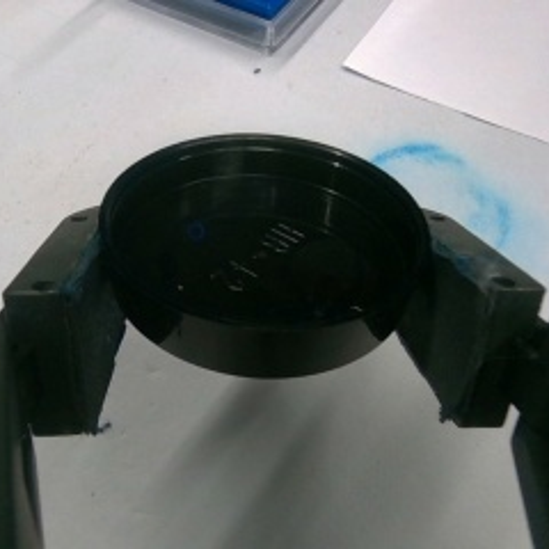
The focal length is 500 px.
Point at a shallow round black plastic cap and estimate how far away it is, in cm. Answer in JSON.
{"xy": [264, 234], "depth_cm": 10.2}
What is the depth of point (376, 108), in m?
0.175
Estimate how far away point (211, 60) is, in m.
0.195
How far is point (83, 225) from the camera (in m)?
0.094
